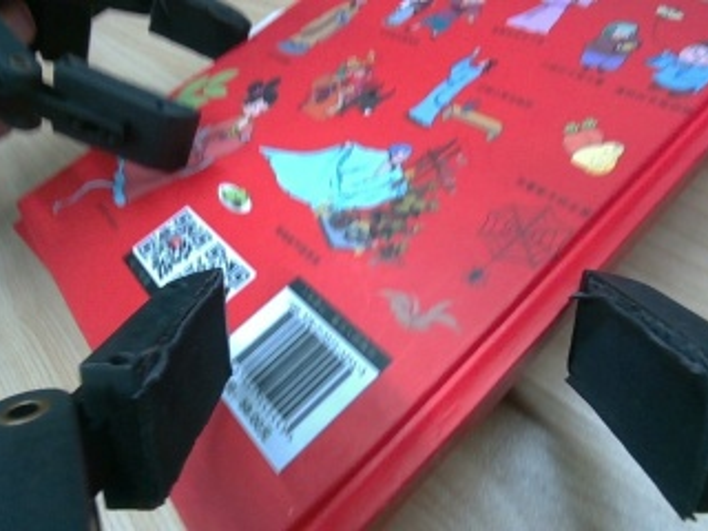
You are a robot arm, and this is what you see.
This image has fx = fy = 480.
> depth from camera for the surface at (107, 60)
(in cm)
32 cm
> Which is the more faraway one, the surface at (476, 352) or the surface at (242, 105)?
the surface at (242, 105)
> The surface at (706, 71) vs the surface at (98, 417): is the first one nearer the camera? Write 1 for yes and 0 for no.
0
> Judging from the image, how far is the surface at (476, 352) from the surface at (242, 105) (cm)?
13 cm
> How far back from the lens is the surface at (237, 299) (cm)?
10 cm
